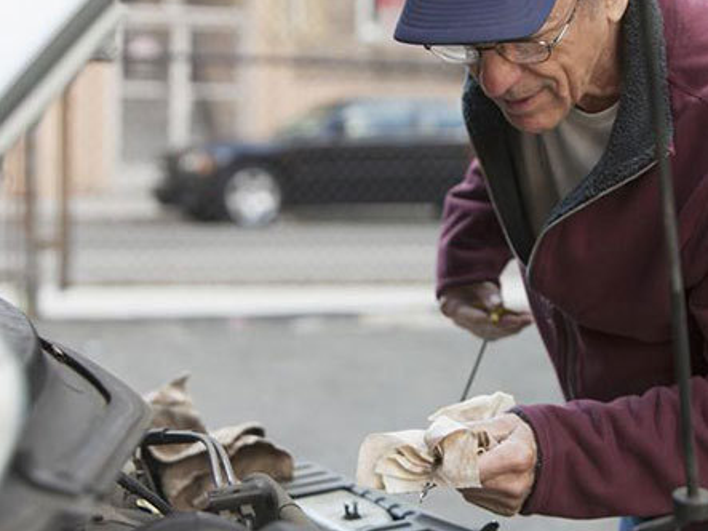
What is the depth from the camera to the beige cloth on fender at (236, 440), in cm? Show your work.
Edges: (163, 491), (290, 453)
Physical size across the line of sight ≈ 22.5 cm
Apparent size = √((290 − 163)² + (491 − 453)²) = 133 px
Focal length ≈ 1340 px
Distance from the camera = focal length × physical size ÷ apparent size = 1340 × 22.5 ÷ 133 = 226.7 cm
